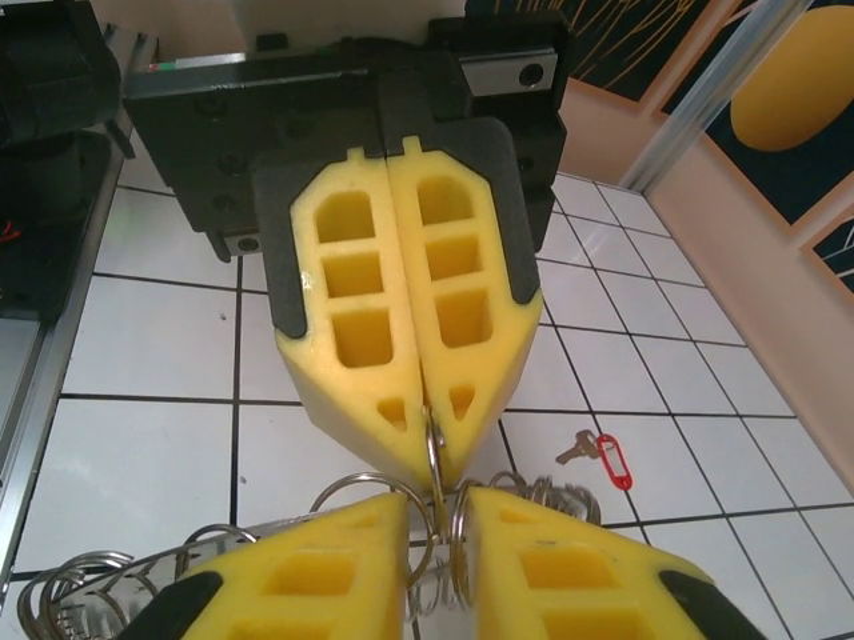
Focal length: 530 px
Measured left/right from the fingertips, the key @ (577, 450) sits 12 cm to the right.
The fingertips would draw even with the small red tag @ (613, 462) after a forward move of 28 cm.
Looking down the gripper's axis, the fingertips are behind the key @ (577, 450) by 27 cm.
Relative to the gripper, the small red tag @ (613, 462) is on the right.
